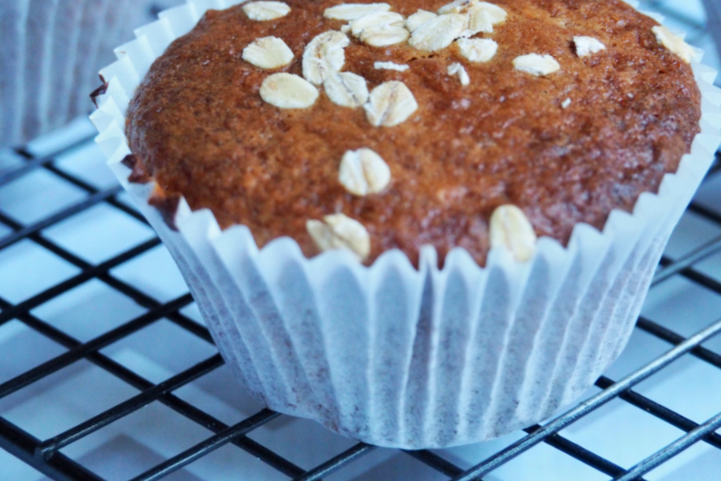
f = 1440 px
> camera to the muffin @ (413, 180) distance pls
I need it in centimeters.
approx. 15.1 cm
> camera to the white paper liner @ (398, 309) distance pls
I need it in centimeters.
approx. 15.0 cm
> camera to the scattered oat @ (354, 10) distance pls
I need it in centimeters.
approx. 17.5 cm
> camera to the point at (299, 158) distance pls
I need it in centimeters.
approx. 15.4 cm
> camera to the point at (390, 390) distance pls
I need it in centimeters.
approx. 16.1 cm
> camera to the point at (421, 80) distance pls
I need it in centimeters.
approx. 16.2 cm
